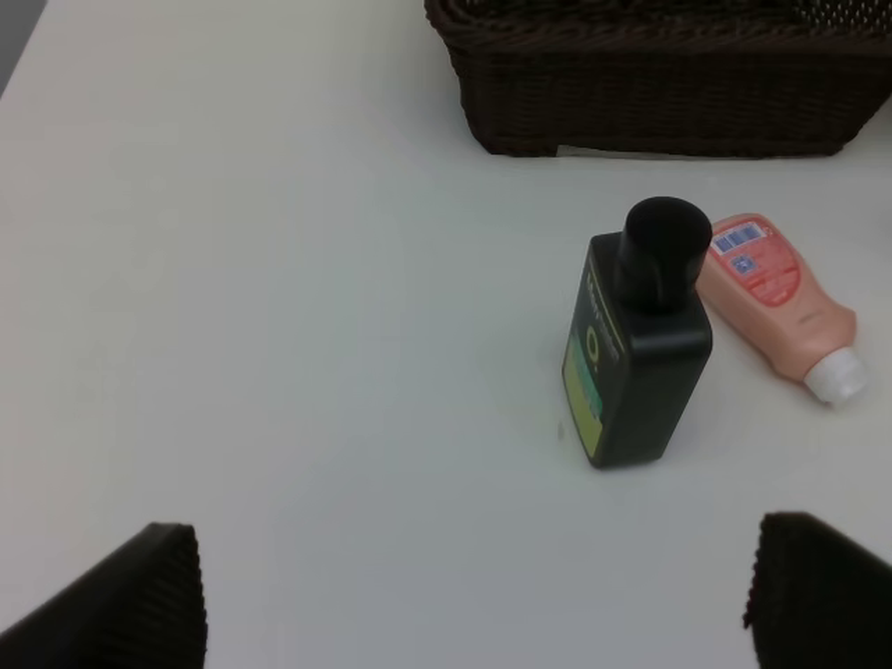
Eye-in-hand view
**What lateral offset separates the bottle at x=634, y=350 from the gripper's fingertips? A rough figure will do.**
It comes to 3 inches to the right.

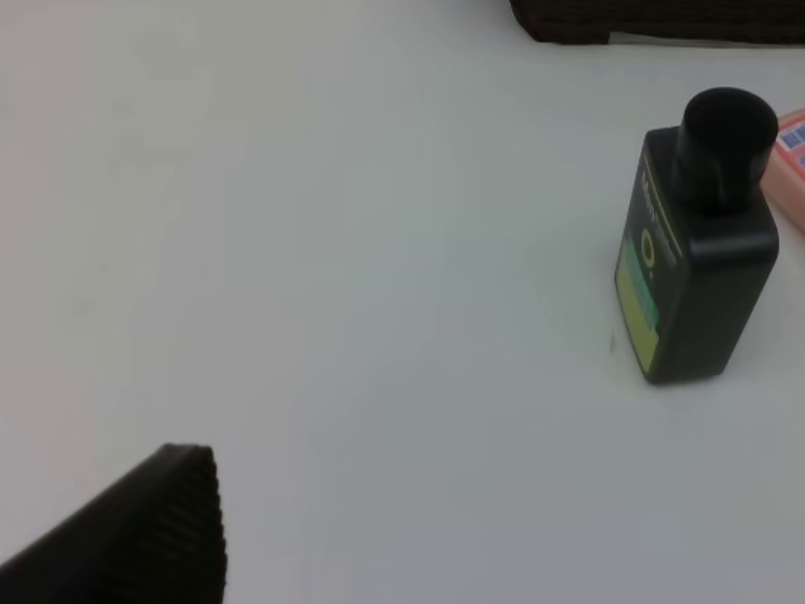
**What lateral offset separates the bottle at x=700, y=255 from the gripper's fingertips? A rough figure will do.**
It comes to 3 inches to the right.

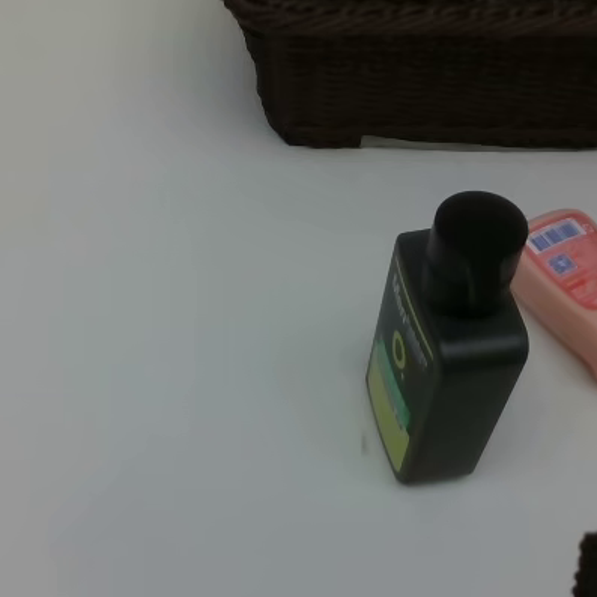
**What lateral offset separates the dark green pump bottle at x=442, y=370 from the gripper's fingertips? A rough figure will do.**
It comes to 3 inches to the right.

